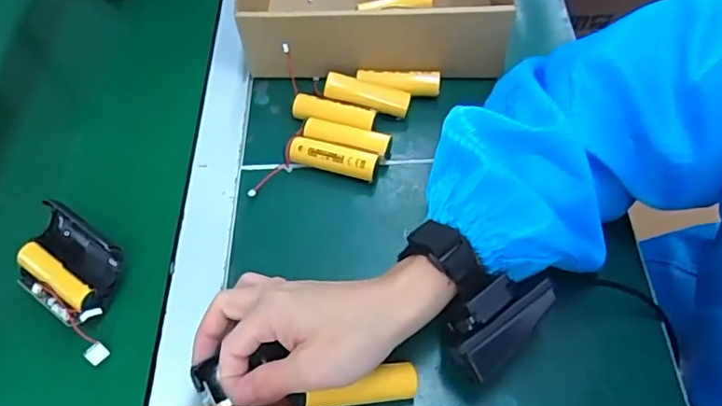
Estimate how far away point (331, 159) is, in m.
0.423
